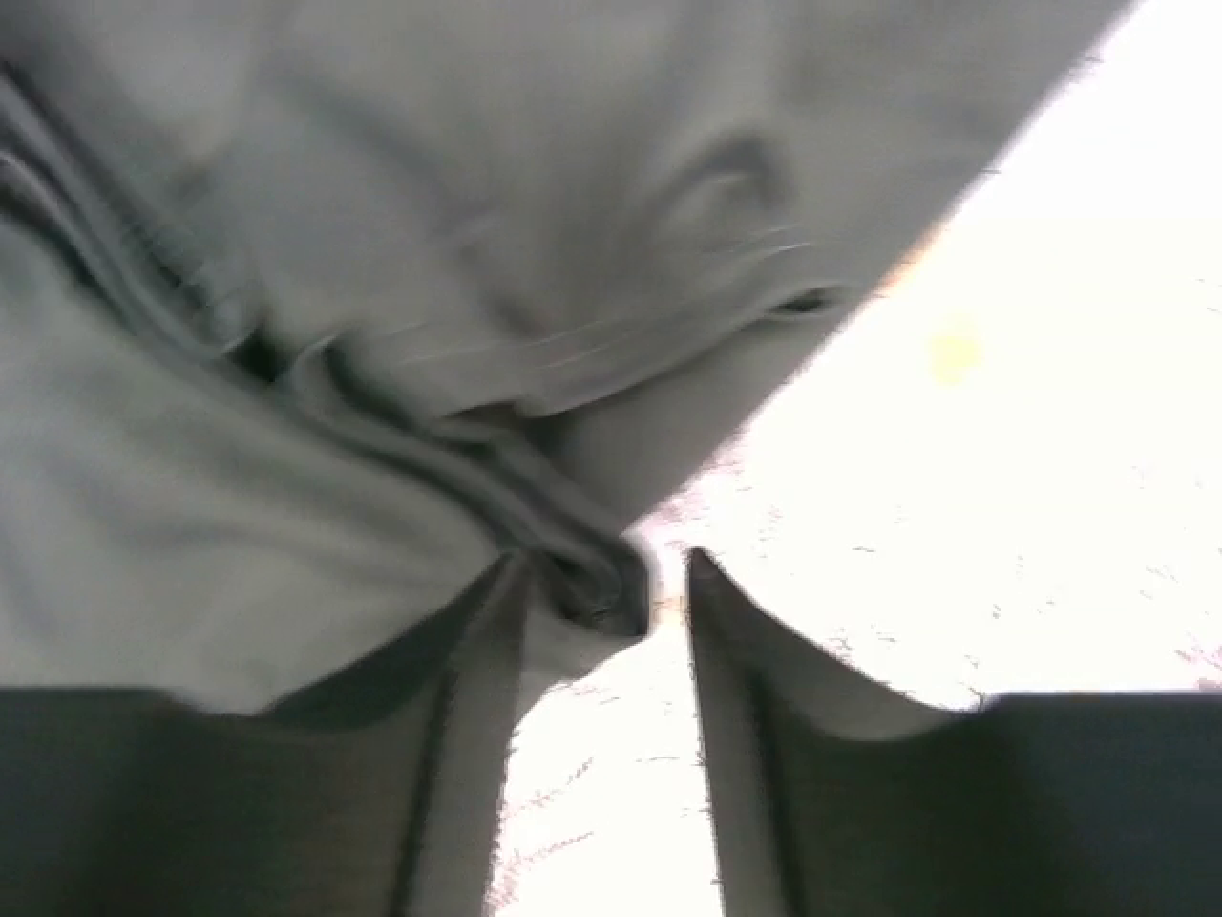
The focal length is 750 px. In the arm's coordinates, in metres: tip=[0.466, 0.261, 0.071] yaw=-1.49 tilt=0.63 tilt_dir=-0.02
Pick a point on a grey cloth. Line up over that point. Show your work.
Grey cloth: at (562, 211)
Where the gripper would land: (593, 492)
Offset right in the image ≈ -0.007 m
Offset up in the image ≈ 0.071 m
Image right, in the arm's axes = (cos(yaw), sin(yaw)) = (cos(-1.49), sin(-1.49)) = (0.081, -0.997)
Image up, in the arm's axes = (-sin(yaw), cos(yaw)) = (0.997, 0.081)
Move = offset right × image right + offset up × image up = -0.007 × (0.081, -0.997) + 0.071 × (0.997, 0.081) = (0.070, 0.013) m
New position = tip + move = (0.466, 0.261) + (0.070, 0.013) = (0.536, 0.274) m
Distance to move = √(0.070² + 0.013²) = 0.071 m
Lined up to begin with (within 0.02 m)? 0.071 ≥ 0.02, so no
